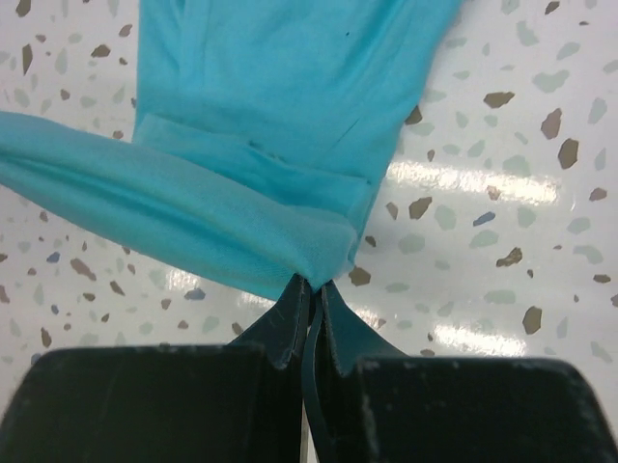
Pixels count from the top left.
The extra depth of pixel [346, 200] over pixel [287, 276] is five inches.
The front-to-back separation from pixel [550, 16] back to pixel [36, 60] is three inches.
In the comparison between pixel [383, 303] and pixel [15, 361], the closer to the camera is pixel [383, 303].
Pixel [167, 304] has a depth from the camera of thirteen inches.
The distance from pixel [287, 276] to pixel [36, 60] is fourteen inches.
